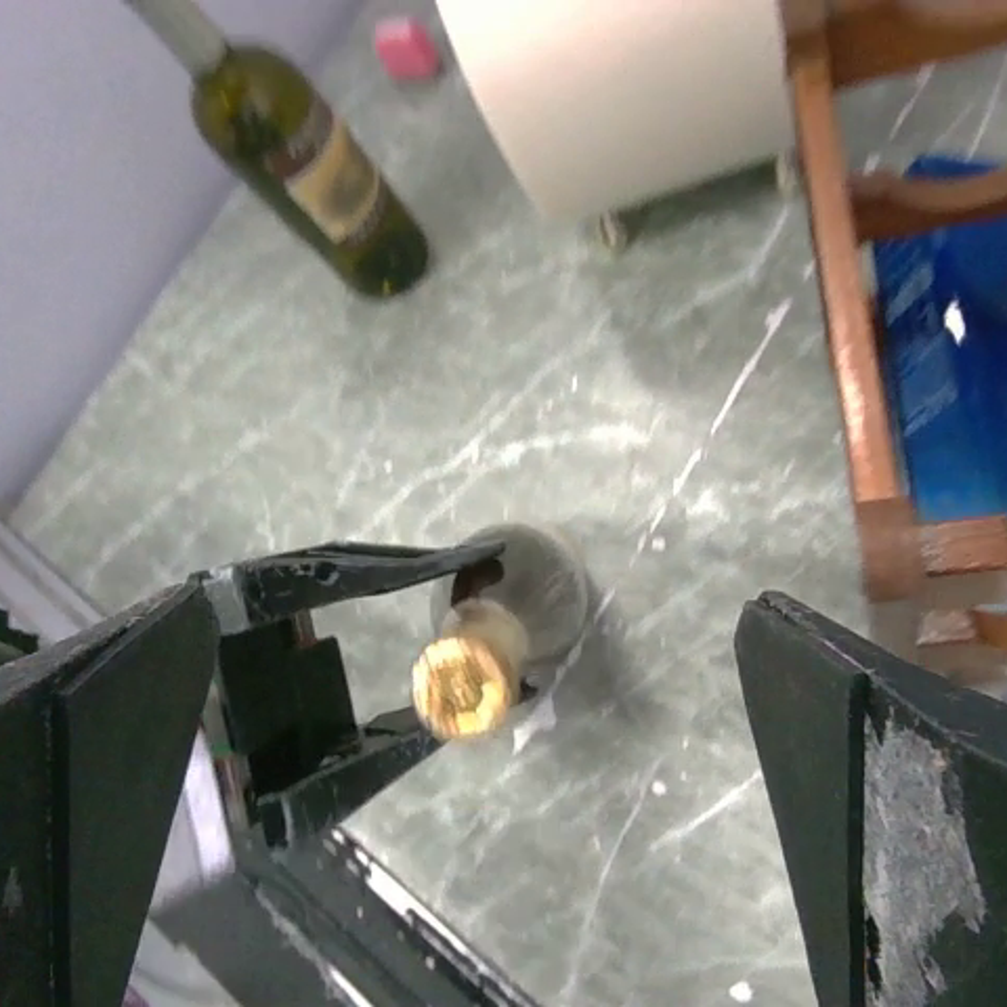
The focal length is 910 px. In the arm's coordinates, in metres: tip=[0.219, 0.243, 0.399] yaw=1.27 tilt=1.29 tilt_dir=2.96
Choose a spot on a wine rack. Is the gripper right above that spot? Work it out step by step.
Wine rack: at (856, 399)
Where the gripper would land: (767, 796)
Gap right in the picture ≈ 0.067 m
Gap up in the picture ≈ 0.097 m
Picture right, in the arm's axes = (cos(yaw), sin(yaw)) = (cos(1.27), sin(1.27)) = (0.296, 0.955)
Picture up, in the arm's axes = (-sin(yaw), cos(yaw)) = (-0.955, 0.296)
Move = gap right × picture right + gap up × picture up = 0.067 × (0.296, 0.955) + 0.097 × (-0.955, 0.296) = (-0.073, 0.093) m
New position = tip + move = (0.219, 0.243) + (-0.073, 0.093) = (0.146, 0.336) m
Distance to move = √((-0.073)² + 0.093²) = 0.118 m
Lined up (within 0.02 m)? 0.118 ≥ 0.02, so no
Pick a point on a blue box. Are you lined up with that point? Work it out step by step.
Blue box: at (957, 357)
Where the gripper would land: (767, 796)
Gap right in the picture ≈ 0.120 m
Gap up in the picture ≈ 0.189 m
Picture right, in the arm's axes = (cos(yaw), sin(yaw)) = (cos(1.27), sin(1.27)) = (0.296, 0.955)
Picture up, in the arm's axes = (-sin(yaw), cos(yaw)) = (-0.955, 0.296)
Move = gap right × picture right + gap up × picture up = 0.120 × (0.296, 0.955) + 0.189 × (-0.955, 0.296) = (-0.145, 0.171) m
New position = tip + move = (0.219, 0.243) + (-0.145, 0.171) = (0.074, 0.414) m
Distance to move = √((-0.145)² + 0.171²) = 0.224 m
Lined up (within 0.02 m)? 0.224 ≥ 0.02, so no
